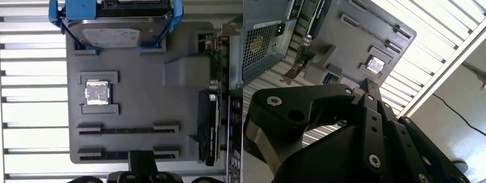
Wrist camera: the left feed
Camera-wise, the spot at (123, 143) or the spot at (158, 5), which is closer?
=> spot at (158, 5)
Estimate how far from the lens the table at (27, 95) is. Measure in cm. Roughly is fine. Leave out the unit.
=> 38
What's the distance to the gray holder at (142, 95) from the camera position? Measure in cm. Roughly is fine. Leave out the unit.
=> 37
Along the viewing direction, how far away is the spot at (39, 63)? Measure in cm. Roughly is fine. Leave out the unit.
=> 37
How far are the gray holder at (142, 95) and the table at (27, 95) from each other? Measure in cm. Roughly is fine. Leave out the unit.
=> 17
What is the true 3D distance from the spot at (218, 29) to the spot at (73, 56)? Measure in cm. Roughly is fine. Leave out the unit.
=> 22
